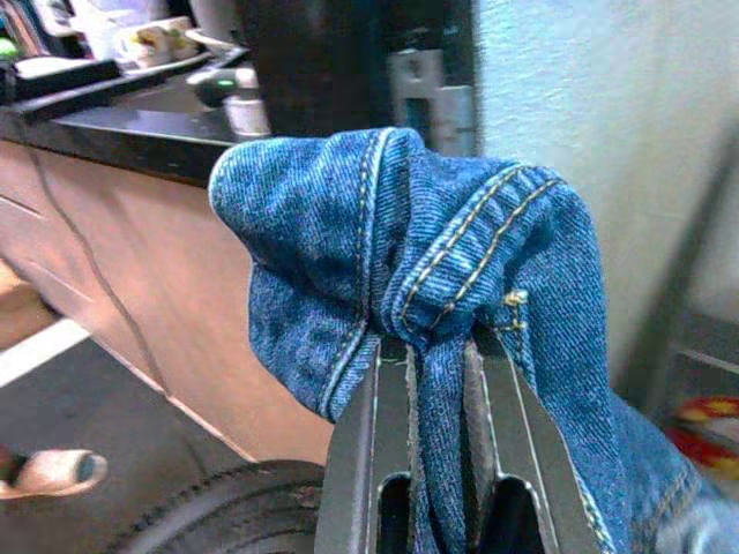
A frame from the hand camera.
Q1. What's the distance between the spot at pixel (525, 429) and the spot at pixel (255, 428)? (in cm)
A1. roughly 84.0 centimetres

Q2. What depth would a depth sensor at the camera report for the spot at pixel (255, 428)? (in cm)
A2. roughly 84.3 centimetres

Q3. Is it the spot at pixel (328, 269) or the spot at pixel (525, 429) that's closer to the camera?
A3. the spot at pixel (525, 429)

Q4. how far away is the spot at pixel (510, 211) from the spot at pixel (495, 208)
(in cm)
A4. roughly 0.3 centimetres

Q5. Does the gap between the lens and the spot at pixel (342, 202) exceed 20 centimetres? Return a boolean.
A5. false

